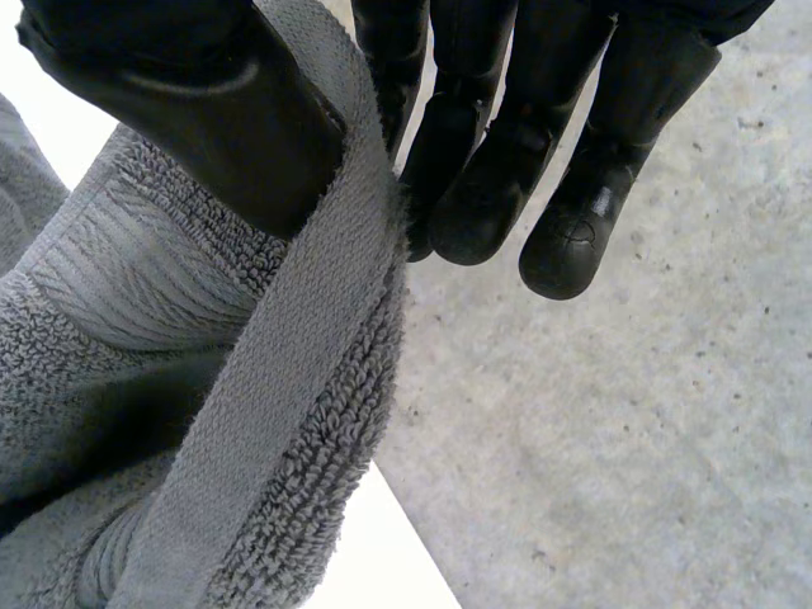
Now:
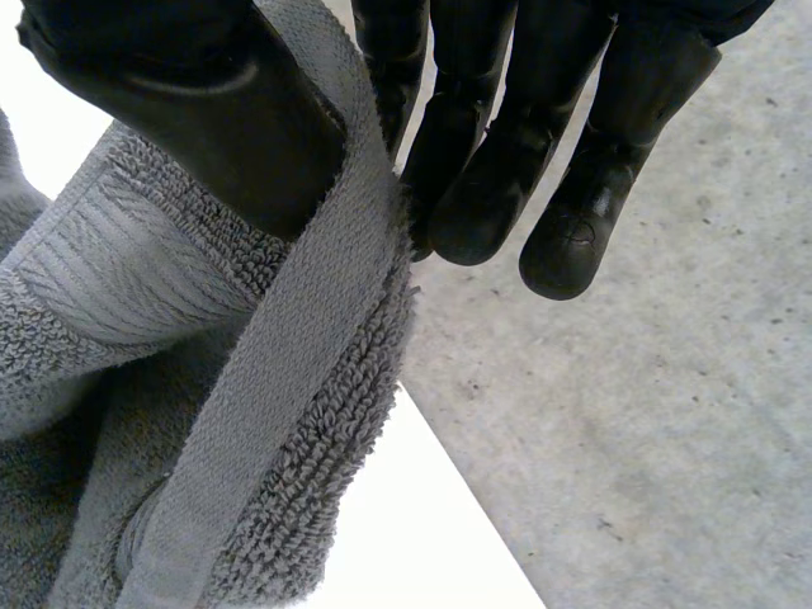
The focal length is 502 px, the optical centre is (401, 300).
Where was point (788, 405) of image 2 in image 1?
[710, 435]
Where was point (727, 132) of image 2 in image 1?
[658, 172]
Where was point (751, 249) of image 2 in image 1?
[679, 284]
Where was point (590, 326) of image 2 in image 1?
[528, 355]
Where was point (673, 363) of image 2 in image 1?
[605, 393]
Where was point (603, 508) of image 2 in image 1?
[537, 537]
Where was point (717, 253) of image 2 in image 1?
[648, 286]
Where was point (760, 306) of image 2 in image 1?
[686, 339]
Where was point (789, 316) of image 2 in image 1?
[712, 349]
